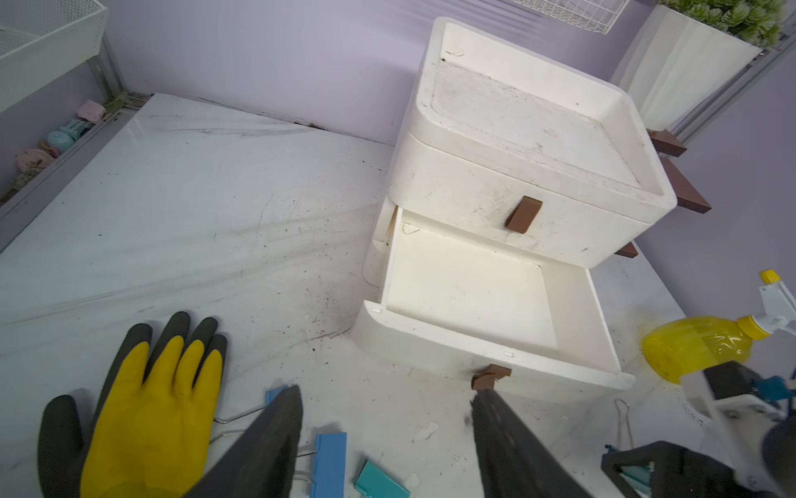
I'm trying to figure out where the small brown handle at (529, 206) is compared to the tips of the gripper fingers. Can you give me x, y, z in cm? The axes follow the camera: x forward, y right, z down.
(17.8, 13.4, -8.6)
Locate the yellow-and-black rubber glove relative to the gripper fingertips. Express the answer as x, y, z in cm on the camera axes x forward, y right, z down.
(14.4, -21.5, 11.9)
